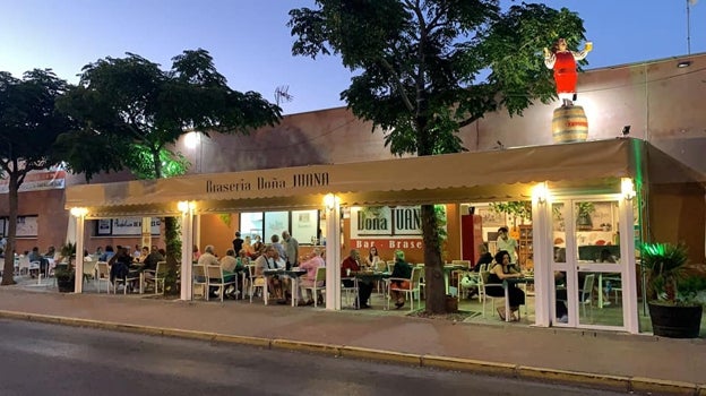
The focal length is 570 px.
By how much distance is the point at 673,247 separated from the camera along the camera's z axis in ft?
30.1

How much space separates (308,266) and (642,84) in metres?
9.74

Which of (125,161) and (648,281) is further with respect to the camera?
(125,161)

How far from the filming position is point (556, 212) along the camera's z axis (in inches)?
396

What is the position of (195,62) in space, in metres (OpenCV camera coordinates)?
(-4.28, -3.66, 15.48)

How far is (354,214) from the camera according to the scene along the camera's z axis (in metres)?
18.7

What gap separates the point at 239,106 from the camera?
53.0 ft

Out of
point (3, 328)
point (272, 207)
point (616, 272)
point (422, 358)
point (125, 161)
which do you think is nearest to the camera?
point (422, 358)

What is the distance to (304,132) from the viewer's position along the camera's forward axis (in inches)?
791

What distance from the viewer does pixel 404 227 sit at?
18.0 meters

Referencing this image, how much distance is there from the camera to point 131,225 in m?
24.2

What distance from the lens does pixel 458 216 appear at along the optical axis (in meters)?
17.3

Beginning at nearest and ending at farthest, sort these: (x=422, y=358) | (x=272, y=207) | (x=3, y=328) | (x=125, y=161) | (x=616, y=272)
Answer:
1. (x=422, y=358)
2. (x=616, y=272)
3. (x=3, y=328)
4. (x=272, y=207)
5. (x=125, y=161)

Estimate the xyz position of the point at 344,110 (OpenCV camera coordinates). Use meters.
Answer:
(-0.29, -2.95, 19.22)

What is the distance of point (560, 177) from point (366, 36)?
15.3 feet

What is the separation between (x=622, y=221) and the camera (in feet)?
30.9

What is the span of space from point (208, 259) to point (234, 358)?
6299mm

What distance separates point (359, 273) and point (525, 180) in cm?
453

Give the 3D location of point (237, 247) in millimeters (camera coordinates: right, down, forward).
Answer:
(-3787, 1607, 18656)

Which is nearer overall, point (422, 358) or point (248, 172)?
point (422, 358)

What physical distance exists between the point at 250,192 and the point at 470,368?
691 centimetres

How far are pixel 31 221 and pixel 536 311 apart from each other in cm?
2503
